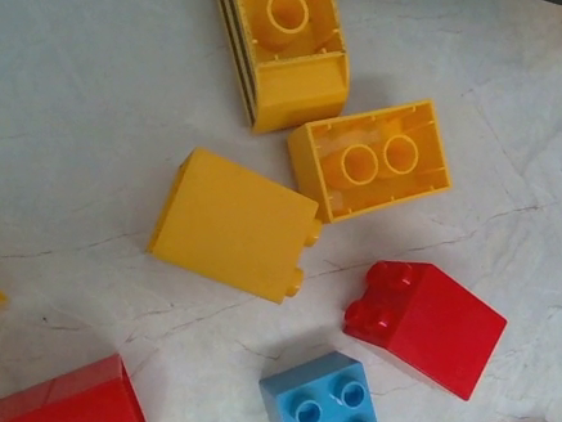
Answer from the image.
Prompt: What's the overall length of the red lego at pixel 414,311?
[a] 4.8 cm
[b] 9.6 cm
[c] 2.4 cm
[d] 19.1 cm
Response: [a]

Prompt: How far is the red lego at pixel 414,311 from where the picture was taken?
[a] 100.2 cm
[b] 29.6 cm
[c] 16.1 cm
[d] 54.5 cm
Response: [c]

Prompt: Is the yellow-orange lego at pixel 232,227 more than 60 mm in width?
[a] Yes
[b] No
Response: [b]

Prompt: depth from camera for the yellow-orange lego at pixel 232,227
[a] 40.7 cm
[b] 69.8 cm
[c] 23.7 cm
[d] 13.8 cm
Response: [d]

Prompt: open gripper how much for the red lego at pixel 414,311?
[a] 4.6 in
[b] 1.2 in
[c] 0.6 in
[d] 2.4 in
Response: [b]

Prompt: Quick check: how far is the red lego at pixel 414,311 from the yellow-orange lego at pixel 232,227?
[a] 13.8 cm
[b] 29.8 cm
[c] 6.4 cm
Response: [c]

